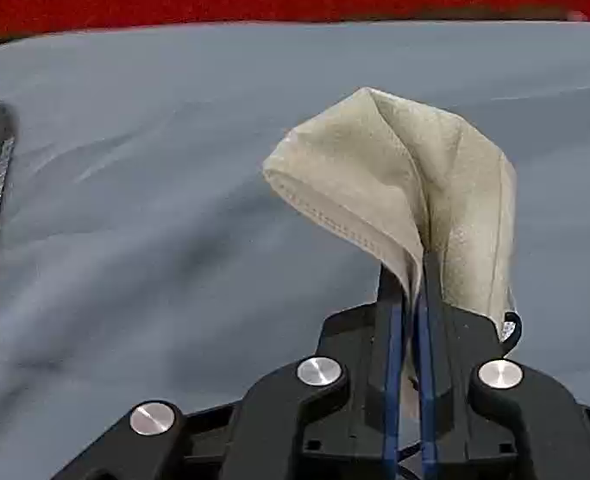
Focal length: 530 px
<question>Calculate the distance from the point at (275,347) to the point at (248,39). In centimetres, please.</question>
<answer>About 22.0 centimeters.</answer>
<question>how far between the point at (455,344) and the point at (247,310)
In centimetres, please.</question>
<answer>About 14.3 centimeters.</answer>
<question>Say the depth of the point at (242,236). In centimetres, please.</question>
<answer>About 24.7 centimeters.</answer>
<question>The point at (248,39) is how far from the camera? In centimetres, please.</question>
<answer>About 34.4 centimeters.</answer>
